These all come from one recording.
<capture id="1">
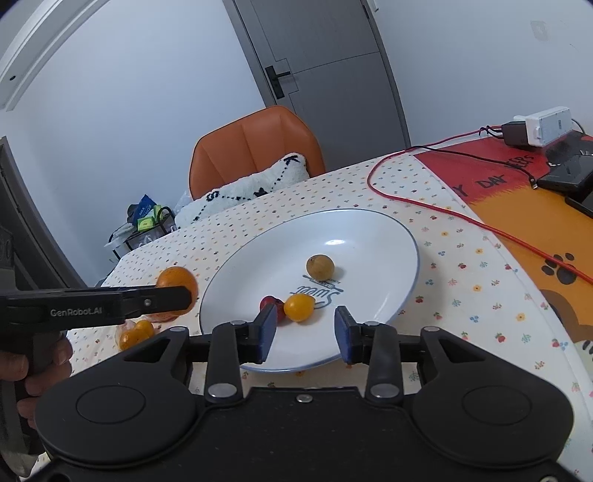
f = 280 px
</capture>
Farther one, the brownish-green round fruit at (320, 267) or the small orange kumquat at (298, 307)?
the brownish-green round fruit
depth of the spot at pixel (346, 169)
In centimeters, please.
54.5 centimeters
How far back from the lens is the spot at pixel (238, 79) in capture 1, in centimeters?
159.2 centimeters
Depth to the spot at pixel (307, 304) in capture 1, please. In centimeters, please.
23.5 centimeters
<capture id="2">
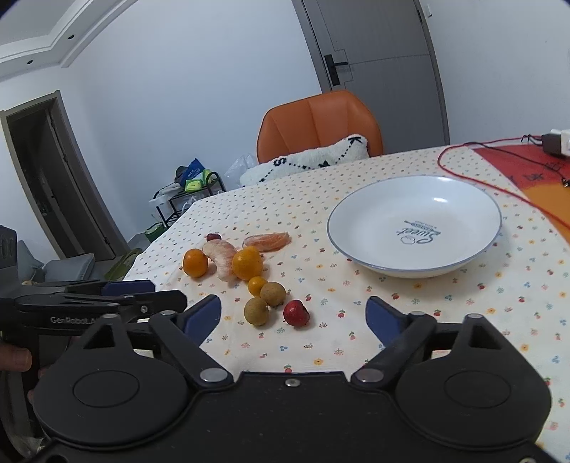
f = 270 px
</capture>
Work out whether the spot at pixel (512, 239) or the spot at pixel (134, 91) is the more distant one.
the spot at pixel (134, 91)
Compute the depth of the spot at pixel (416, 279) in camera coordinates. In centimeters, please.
25.0 centimeters
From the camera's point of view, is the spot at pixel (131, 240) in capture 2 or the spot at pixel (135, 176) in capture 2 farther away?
the spot at pixel (131, 240) in capture 2
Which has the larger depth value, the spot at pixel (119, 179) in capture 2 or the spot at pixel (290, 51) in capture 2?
the spot at pixel (119, 179) in capture 2
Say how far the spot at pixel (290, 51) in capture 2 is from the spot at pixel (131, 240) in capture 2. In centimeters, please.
258.1 centimeters
